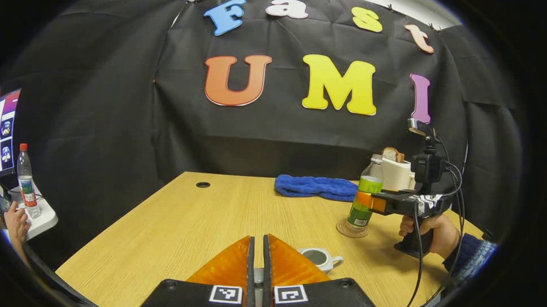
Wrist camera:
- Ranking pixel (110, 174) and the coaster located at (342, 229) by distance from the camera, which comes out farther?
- Pixel (110, 174)
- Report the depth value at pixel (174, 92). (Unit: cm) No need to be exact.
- About 69 cm
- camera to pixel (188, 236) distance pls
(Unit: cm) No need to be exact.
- About 31 cm
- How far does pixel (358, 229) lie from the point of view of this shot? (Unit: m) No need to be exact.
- About 0.36 m
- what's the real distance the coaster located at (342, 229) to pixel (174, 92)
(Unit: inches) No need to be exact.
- About 34 in
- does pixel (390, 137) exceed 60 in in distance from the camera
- Nope
